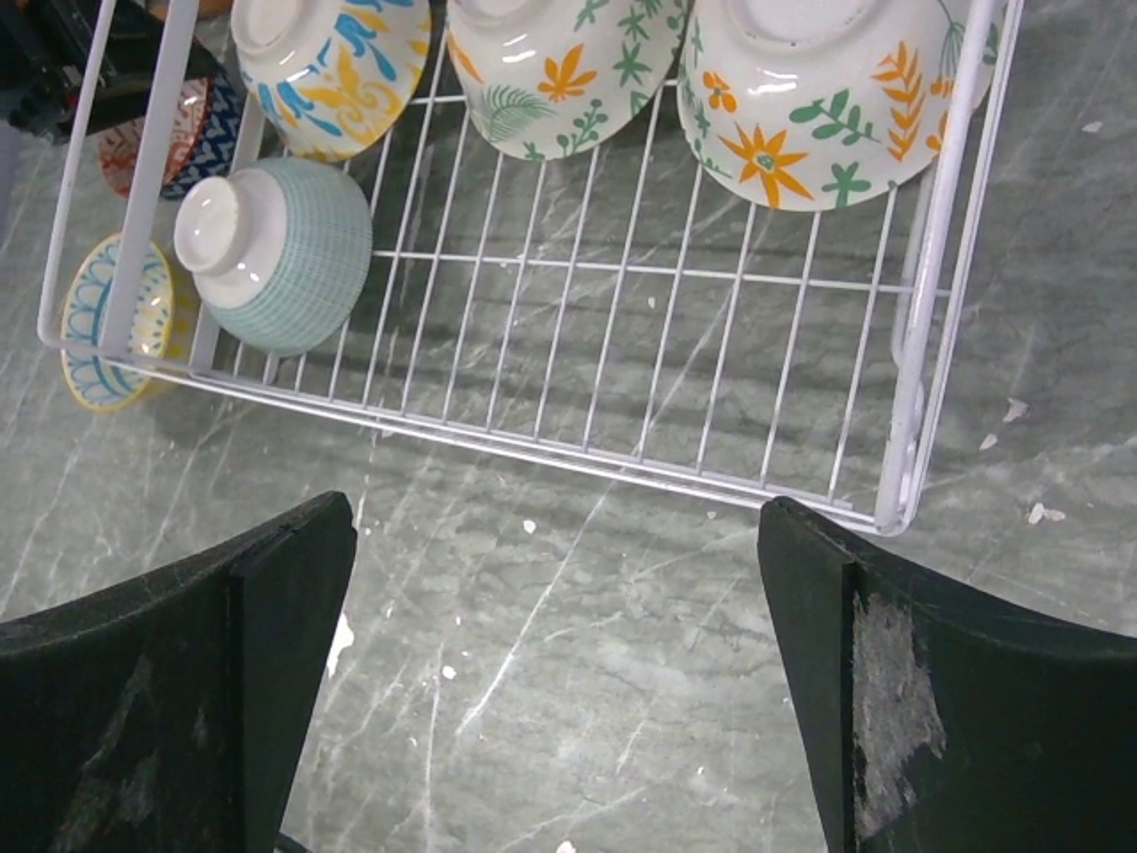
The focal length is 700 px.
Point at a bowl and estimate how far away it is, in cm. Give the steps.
Location: (555, 75)
Edges: (459, 79), (663, 79)
Size in the image = 663 - 459 = 204 px
Actual size: about 9.1 cm
Distance from the camera = focal length * actual size / size in the image = 700 * 9.1 / 204 = 31.2 cm
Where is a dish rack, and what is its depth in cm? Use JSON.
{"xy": [652, 329], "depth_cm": 34.7}
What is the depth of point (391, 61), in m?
0.360
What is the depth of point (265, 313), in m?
0.360
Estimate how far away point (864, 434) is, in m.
0.299
